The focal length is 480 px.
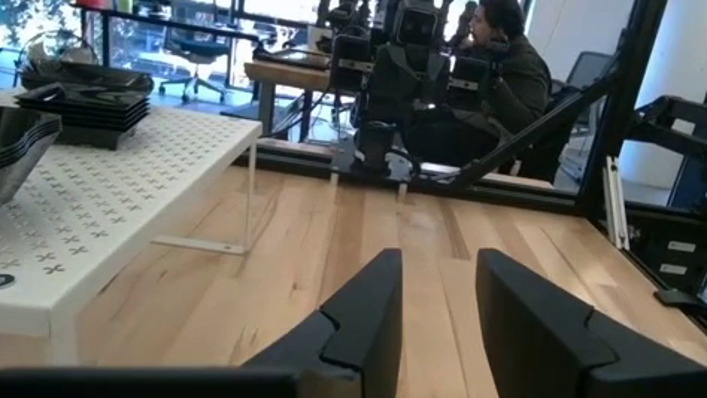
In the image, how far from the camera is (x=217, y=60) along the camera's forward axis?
14.160ft

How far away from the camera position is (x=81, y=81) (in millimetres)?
404

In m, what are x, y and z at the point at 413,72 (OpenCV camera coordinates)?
(0.071, -0.147, 0.554)

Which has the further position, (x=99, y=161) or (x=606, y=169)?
(x=606, y=169)

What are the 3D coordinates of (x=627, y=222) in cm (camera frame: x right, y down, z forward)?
(44.8, 3.9, 75.0)

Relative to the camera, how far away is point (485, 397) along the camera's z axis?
1.151 feet

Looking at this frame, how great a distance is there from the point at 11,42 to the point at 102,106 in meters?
4.700

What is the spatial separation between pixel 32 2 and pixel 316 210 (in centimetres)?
447.9

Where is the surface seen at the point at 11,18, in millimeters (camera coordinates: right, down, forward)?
(-2701, -1435, 4038)

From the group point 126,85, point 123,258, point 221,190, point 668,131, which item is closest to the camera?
point 123,258

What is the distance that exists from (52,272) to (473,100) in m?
0.506

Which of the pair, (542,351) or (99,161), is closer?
(542,351)

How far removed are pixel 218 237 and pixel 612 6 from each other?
3.952m

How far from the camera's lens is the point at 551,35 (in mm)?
3657

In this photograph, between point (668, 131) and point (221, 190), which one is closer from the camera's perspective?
point (221, 190)

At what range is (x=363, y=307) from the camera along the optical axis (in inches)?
2.97

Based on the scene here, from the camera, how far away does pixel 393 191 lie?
75.1cm

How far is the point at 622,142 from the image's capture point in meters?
0.711

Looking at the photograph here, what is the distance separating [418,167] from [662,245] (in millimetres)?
428

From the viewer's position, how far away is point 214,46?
426.8cm

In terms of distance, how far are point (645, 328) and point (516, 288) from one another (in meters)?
0.484

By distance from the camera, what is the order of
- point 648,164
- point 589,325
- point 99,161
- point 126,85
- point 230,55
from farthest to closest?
point 230,55 > point 648,164 > point 126,85 > point 99,161 > point 589,325

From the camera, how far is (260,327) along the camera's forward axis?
40.0cm
